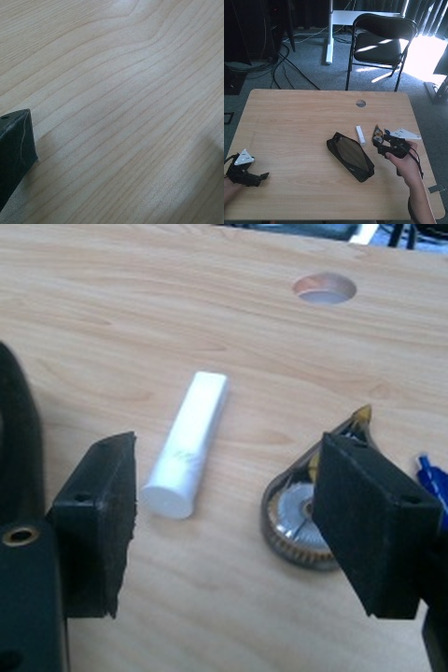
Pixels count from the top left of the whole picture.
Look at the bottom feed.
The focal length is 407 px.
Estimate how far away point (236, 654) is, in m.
0.162
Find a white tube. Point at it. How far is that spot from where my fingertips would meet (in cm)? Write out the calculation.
Where the fingertips would meet: pixel (218, 471), depth ≈ 11.2 cm
White tube: pixel (187, 443), depth ≈ 20.4 cm
Ahead = object depth - fingertip depth = 20.4 - 11.2 = 9.2 cm
Right of the fingertips ≈ -0.8 cm
Down from the fingertips ≈ -0.9 cm
Straight-line distance = sqrt(ahead^2 + right^2 + down^2) = sqrt(9.2^2 + (-0.8)^2 + (-0.9)^2) = 9.3 cm
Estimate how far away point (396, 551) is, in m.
0.072
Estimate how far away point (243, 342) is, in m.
0.290
